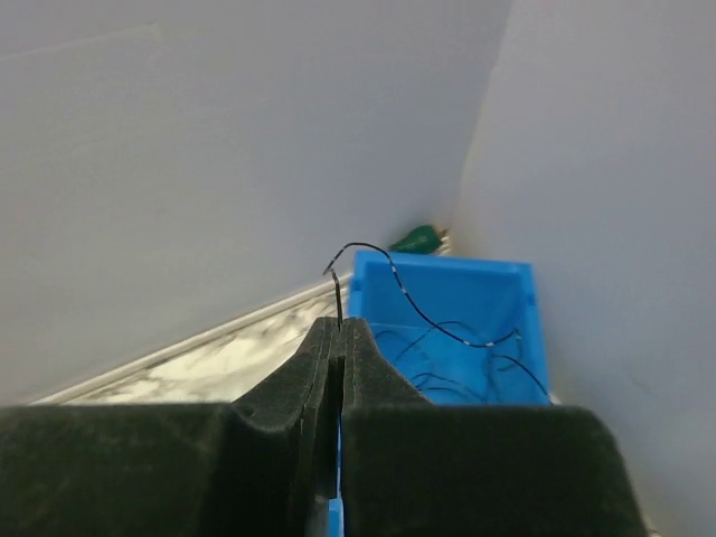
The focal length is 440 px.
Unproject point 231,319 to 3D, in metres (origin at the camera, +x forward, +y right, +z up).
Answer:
(0.469, -0.139, -0.052)

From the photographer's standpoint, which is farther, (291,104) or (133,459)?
(291,104)

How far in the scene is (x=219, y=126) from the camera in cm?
30.2

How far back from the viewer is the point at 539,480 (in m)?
0.030

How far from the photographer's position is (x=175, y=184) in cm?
31.9

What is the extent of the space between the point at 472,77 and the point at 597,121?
11.7cm

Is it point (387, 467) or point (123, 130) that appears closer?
point (387, 467)

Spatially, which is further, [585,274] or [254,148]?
[585,274]

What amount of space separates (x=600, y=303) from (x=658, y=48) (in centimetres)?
19.5

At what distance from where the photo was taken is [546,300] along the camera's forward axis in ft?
1.397

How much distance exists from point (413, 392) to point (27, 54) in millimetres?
264

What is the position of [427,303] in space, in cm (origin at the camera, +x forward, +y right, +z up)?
(41.8, 6.4, -3.1)

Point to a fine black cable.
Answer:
[398,281]

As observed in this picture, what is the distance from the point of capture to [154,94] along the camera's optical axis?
265 millimetres

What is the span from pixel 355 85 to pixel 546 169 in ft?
0.568

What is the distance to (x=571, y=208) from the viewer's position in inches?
14.04

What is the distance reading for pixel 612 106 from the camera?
0.962ft

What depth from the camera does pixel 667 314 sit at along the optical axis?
312 millimetres
